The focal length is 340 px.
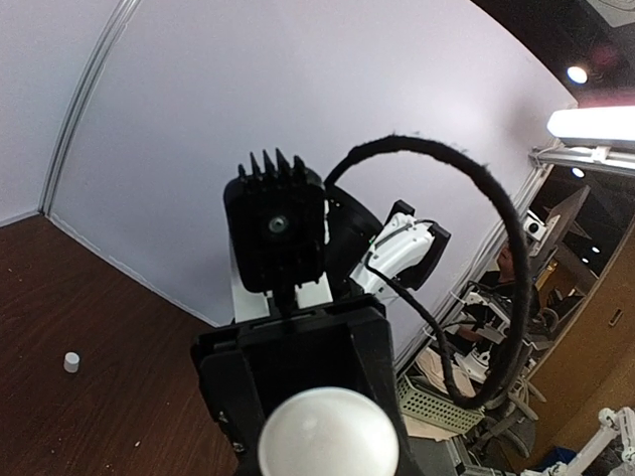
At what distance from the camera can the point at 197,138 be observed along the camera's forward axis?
68.0 centimetres

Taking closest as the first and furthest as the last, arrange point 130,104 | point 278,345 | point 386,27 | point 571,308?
point 278,345, point 386,27, point 130,104, point 571,308

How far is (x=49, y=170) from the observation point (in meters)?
0.667

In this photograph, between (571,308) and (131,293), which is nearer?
(131,293)

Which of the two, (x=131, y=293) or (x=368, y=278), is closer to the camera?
(x=368, y=278)

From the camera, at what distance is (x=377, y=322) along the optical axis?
14.8cm

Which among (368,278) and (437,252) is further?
(437,252)

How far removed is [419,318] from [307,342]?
0.689m

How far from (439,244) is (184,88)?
0.602 meters

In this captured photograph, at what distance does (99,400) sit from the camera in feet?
1.283

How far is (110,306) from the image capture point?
0.578 m

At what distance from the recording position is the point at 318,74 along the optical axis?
64.6 centimetres

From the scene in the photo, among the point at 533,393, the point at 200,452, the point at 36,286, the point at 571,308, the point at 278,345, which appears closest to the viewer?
the point at 278,345

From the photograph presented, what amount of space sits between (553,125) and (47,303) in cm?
102.5

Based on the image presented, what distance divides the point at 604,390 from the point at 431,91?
2507 millimetres

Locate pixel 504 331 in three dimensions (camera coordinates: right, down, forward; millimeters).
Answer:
(504, 250, 795)

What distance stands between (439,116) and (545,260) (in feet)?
1.199

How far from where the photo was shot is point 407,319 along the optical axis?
774 millimetres

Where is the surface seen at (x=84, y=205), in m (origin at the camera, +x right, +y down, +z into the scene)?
(-0.590, -0.085, 0.718)

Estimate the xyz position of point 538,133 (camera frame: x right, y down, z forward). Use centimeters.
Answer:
(52.0, -25.2, 65.9)

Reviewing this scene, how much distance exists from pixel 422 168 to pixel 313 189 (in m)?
0.626

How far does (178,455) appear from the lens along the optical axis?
393 mm

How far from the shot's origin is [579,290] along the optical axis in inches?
119.45
